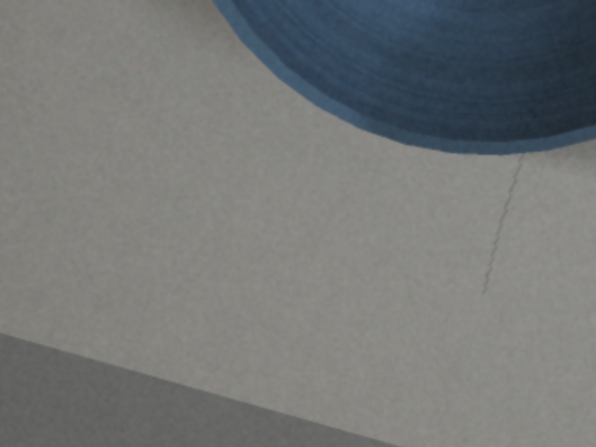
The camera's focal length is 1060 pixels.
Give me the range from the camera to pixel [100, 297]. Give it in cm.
27.8 cm or so.

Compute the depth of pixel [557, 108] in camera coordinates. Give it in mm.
Roughly 195 mm.

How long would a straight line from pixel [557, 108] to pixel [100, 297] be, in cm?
Straight line: 13.5 cm.

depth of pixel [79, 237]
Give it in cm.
It's about 26.6 cm away.

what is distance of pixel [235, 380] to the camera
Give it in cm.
29.1 cm, roughly.

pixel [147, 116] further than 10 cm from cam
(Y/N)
Y.

